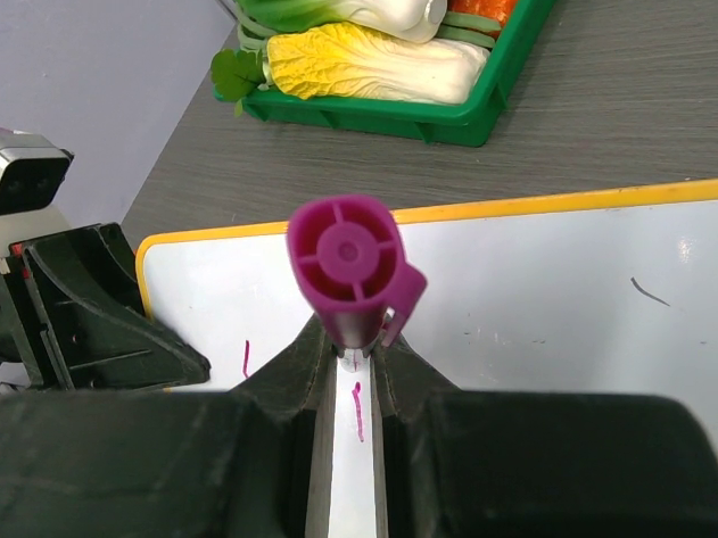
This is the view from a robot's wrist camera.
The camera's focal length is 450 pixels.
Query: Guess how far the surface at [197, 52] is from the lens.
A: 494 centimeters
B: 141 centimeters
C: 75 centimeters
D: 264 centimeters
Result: C
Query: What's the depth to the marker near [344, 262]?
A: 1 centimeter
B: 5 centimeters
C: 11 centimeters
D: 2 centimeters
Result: B
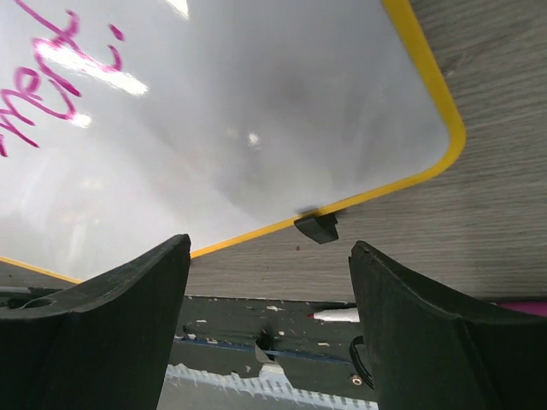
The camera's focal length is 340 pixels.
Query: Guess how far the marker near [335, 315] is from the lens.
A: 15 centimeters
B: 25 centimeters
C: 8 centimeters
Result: B
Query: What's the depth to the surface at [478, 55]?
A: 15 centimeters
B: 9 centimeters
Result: A
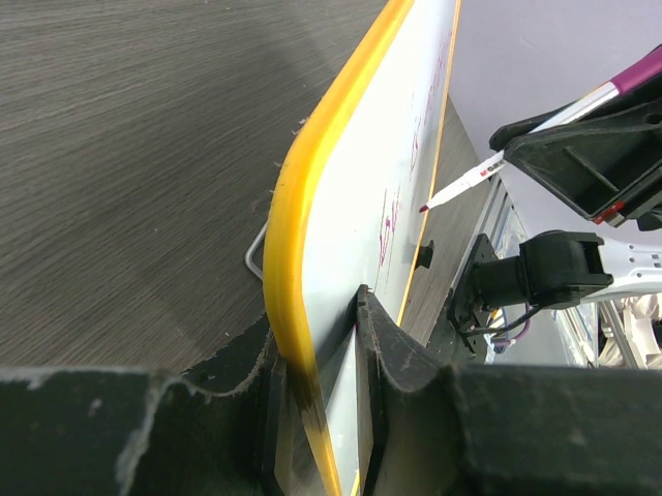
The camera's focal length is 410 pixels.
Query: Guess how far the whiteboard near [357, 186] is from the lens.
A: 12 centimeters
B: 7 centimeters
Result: A
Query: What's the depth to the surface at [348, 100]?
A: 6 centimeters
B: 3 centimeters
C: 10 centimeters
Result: C
